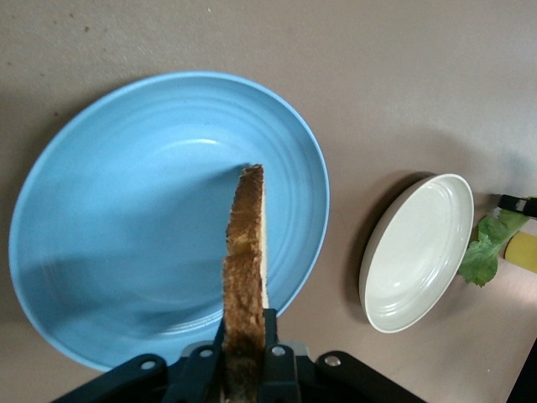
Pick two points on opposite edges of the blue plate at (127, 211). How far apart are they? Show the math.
Actual span ≈ 19.5 cm
Edge pixels: (14, 284), (319, 147)
Span in pixels = √((319 - 14)² + (284 - 147)²) = 334 px
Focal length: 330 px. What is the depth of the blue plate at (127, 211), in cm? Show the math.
Depth = focal length × actual span / span in pixels = 330 × 19.5 / 334 = 19.3 cm
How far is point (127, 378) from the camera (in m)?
0.102
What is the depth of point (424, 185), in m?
0.339
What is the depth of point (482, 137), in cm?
42.2
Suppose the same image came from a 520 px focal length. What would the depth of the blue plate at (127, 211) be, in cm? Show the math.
Depth = focal length × actual span / span in pixels = 520 × 19.5 / 334 = 30.4 cm
